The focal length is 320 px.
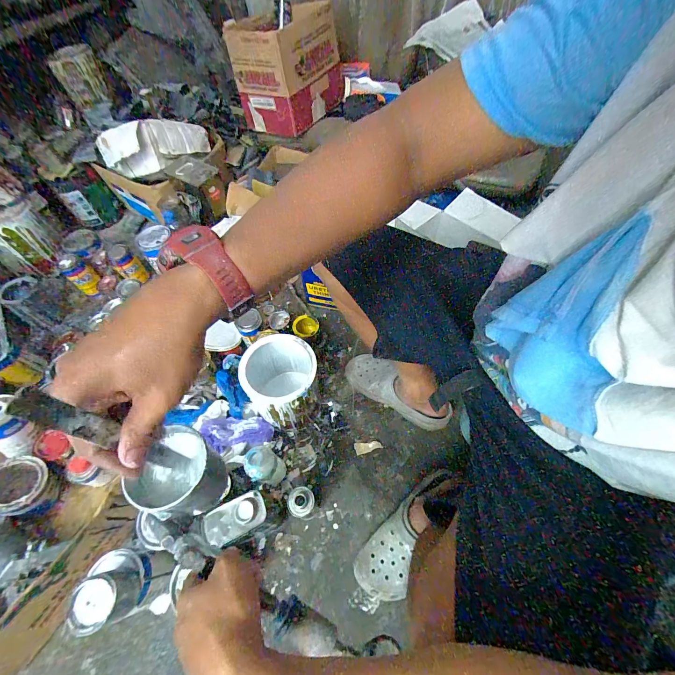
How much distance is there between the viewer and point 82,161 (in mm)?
1045

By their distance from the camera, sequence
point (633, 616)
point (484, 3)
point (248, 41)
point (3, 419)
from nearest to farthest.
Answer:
point (633, 616) < point (3, 419) < point (248, 41) < point (484, 3)

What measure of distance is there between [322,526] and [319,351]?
435 mm

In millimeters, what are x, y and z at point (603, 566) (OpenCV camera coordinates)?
(193, 166, 230)

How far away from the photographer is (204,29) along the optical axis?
40.23 inches

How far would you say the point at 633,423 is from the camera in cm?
22.0

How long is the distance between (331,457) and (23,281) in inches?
38.49

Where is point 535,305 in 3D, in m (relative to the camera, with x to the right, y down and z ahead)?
(0.171, -0.028, 0.275)

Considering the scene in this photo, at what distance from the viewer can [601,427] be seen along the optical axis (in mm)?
244

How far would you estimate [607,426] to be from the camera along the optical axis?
0.24 meters

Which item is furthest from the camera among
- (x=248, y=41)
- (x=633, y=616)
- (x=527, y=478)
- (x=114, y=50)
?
(x=114, y=50)

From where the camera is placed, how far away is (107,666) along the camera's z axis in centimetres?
59.0

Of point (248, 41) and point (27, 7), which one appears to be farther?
point (27, 7)

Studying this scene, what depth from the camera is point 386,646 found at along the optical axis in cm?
32.0

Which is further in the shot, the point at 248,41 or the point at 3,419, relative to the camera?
the point at 248,41

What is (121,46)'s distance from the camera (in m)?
1.19

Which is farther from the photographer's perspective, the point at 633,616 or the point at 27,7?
the point at 27,7

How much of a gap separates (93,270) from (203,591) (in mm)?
1055

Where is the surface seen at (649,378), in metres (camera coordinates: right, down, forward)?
(0.205, 0.027, 0.208)

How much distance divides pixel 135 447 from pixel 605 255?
363 millimetres

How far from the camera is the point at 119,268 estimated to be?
0.99m

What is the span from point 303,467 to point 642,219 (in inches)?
28.82

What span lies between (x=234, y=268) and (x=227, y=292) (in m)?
0.02
